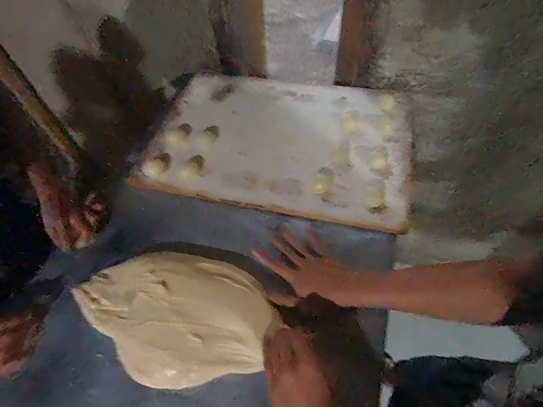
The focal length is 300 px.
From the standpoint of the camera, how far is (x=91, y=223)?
0.61 meters

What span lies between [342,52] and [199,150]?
0.47 metres

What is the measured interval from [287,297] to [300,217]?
0.552 ft

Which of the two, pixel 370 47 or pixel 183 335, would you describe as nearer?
pixel 183 335

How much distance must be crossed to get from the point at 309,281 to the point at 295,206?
6.89 inches

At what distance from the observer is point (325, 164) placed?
2.218 feet

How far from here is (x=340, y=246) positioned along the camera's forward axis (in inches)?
22.07

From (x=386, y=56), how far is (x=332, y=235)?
0.48 meters

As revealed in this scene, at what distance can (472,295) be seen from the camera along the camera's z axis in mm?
407

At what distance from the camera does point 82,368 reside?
482mm

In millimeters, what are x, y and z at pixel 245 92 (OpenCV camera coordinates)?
(-74, -310, 849)

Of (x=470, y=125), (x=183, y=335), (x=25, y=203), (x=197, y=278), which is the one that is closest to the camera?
(x=183, y=335)

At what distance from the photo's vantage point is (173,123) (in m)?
0.79

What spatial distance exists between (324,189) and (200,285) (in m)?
0.31

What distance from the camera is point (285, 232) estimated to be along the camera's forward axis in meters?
0.58

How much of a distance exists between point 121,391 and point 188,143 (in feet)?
1.66

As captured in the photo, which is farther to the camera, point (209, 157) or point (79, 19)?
point (79, 19)

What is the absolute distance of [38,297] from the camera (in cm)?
53.7

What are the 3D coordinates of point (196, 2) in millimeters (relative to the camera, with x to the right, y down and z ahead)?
(-192, -517, 782)

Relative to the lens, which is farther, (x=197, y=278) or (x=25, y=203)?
(x=25, y=203)

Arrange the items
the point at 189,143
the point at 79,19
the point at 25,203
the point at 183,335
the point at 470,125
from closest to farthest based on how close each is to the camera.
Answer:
the point at 183,335
the point at 25,203
the point at 189,143
the point at 470,125
the point at 79,19

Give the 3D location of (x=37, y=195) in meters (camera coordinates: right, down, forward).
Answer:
(-0.444, -0.016, 0.576)

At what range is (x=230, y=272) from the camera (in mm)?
526
